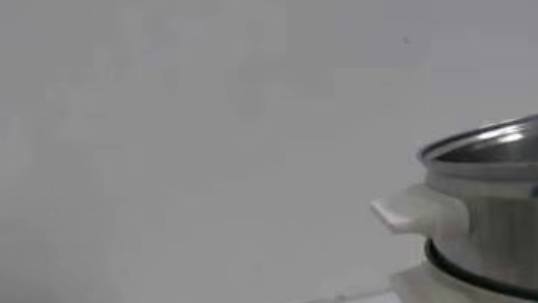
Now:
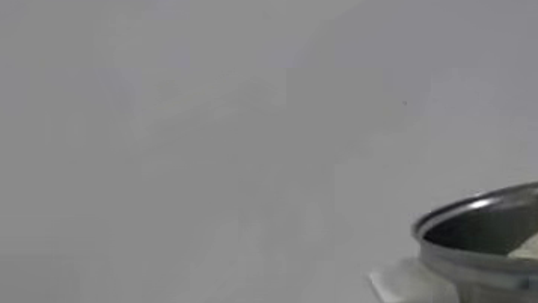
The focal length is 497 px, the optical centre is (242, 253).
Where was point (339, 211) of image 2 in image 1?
[337, 156]
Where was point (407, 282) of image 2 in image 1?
[414, 204]
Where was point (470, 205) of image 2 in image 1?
[478, 136]
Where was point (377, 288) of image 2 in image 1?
[382, 212]
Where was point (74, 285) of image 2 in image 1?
[67, 235]
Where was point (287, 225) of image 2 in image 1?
[283, 170]
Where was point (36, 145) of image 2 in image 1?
[23, 89]
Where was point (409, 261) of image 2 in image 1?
[415, 187]
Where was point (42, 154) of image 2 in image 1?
[30, 99]
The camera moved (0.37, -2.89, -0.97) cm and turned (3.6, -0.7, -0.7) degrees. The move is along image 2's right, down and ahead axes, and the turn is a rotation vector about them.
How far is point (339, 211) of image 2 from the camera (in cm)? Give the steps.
Same point in image 1: (337, 156)
Lens distortion: small
Without the rotation = (337, 156) rotated by (-3.6, 0.7, 0.7) degrees = (343, 189)
Disparity in y = 189 - 211 = -22 px
Pixels from centre = 189 - 253 = -64 px
Depth = (focal length · move down - pixels from centre · move ahead) / disparity = (497 · (-2.89) - (-64) · (-0.97)) / (-22) = (-1436.33 - 62.08) / (-22) = -1498.41 / (-22) = 68.1 cm
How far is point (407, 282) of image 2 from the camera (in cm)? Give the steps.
Same point in image 1: (414, 204)
Lens distortion: small
Without the rotation = (414, 204) rotated by (-3.6, 0.7, 0.7) degrees = (421, 237)
Disparity in y = 237 - 282 = -45 px
Pixels from centre = 237 - 253 = -16 px
Depth = (focal length · move down - pixels from centre · move ahead) / disparity = (497 · (-2.89) - (-16) · (-0.97)) / (-45) = (-1436.33 - 15.52) / (-45) = -1451.85 / (-45) = 32.3 cm
